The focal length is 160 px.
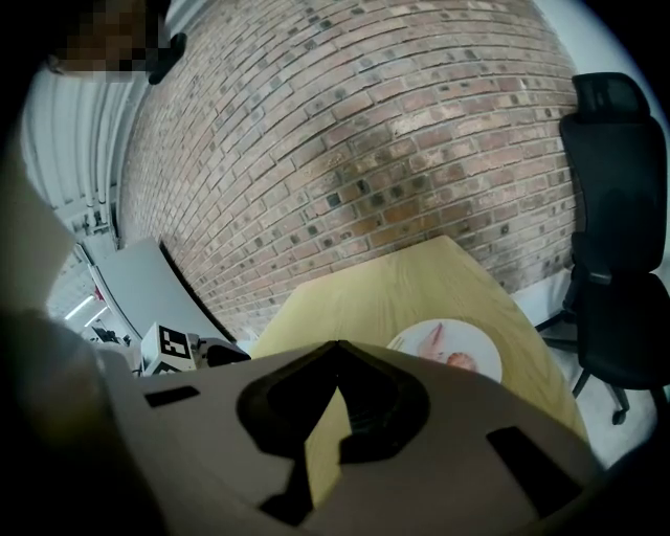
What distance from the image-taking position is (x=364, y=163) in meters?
0.426

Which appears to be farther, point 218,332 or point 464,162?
point 218,332

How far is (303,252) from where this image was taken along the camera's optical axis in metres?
0.620

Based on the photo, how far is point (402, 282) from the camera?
0.363 metres

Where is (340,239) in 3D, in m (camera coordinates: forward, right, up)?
(0.558, 0.011, 0.081)

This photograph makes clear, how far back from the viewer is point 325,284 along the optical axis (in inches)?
22.40

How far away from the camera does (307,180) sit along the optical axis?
485 mm

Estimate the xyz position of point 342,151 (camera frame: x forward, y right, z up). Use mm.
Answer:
(421, 15, 335)

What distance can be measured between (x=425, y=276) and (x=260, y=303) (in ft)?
2.785

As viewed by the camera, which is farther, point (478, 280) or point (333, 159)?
point (333, 159)

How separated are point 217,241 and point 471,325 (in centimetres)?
99.3

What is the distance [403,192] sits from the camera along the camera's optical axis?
439 mm

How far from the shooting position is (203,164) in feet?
1.697

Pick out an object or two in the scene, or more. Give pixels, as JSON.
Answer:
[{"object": "black office chair", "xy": [617, 241]}]

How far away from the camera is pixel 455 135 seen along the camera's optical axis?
0.319m

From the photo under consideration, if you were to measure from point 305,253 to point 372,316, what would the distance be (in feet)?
1.295

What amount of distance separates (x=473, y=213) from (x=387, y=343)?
0.494 metres
